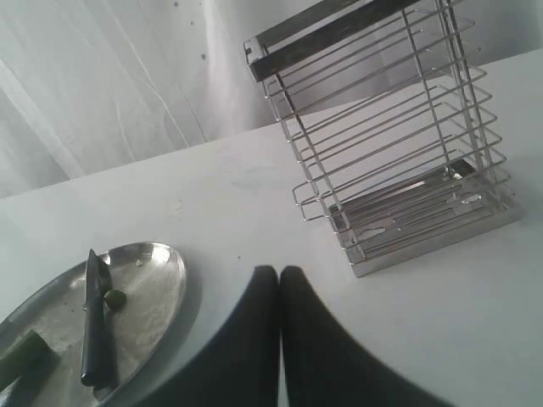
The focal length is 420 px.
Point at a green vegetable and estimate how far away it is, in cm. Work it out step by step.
Pixel: (115, 298)
Edges: (105, 295), (124, 304)
Apparent size = √((124 - 105)² + (304 - 295)²) = 21 px
Actual size ≈ 2.3 cm
Distance from the camera = focal length · actual size / apparent size = 420 · 2.3 / 21 = 46.0 cm
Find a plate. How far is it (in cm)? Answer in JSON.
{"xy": [148, 270], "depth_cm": 52.4}
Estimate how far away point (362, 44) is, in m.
0.793
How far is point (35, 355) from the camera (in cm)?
44.7
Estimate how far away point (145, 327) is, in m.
0.437
